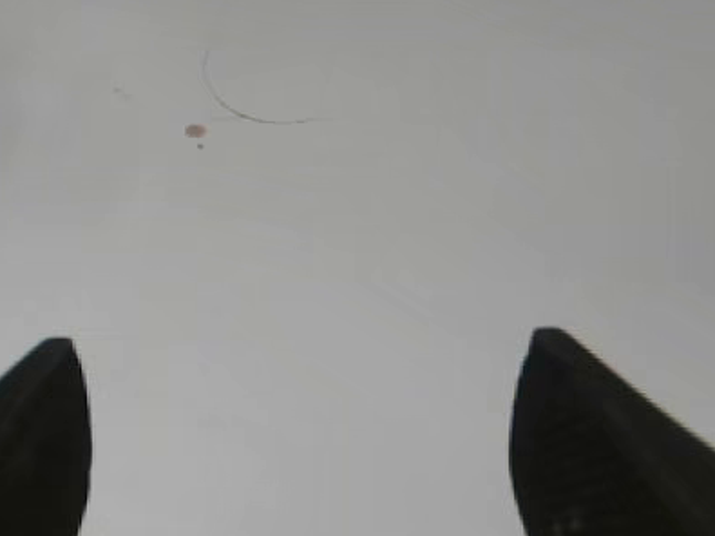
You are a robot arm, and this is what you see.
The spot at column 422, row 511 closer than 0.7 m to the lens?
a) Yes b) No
a) Yes
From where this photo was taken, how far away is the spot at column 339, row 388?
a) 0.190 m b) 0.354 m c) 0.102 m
b) 0.354 m
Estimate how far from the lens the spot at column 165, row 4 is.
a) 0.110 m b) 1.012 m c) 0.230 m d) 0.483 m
d) 0.483 m
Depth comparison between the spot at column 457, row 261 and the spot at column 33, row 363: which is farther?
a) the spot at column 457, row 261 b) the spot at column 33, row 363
a) the spot at column 457, row 261
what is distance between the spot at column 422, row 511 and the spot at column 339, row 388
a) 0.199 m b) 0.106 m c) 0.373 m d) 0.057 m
d) 0.057 m
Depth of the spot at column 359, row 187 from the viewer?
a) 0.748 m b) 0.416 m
b) 0.416 m
